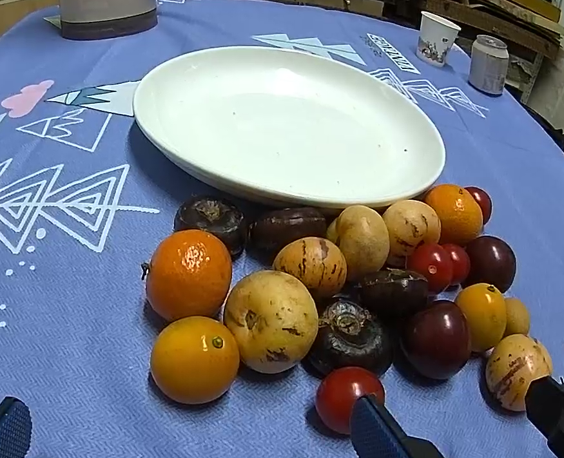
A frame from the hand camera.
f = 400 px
Tell me the distance from the camera to pixel (434, 418). Roughly is fine.
7 in
Compute the depth of pixel (291, 264) in camera coordinates. Roughly is fine.
8 in
is pixel (456, 281) further away than 16 in from cam
No
How far into the scene is pixel (13, 79), counting from the camera? Roughly is fine.
15 in
Tell me which of pixel (84, 28) and pixel (396, 145) sits nearer to the lens.
Pixel (396, 145)
what depth is pixel (450, 2) at
Roughly is fine.
50 in
If you measured straight from pixel (291, 264) to pixel (84, 28) with a ruler, what would you get? Roughly is fine.
20 in
